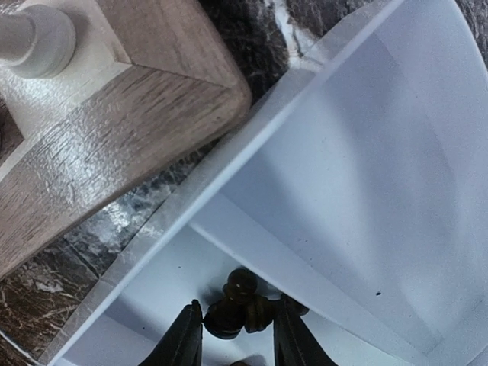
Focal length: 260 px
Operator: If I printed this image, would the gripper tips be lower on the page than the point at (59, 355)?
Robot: No.
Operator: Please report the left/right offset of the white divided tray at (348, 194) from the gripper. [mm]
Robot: It comes to 40 mm right.
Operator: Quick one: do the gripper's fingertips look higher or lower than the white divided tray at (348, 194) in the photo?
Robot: In the photo, the gripper's fingertips appear lower than the white divided tray at (348, 194).
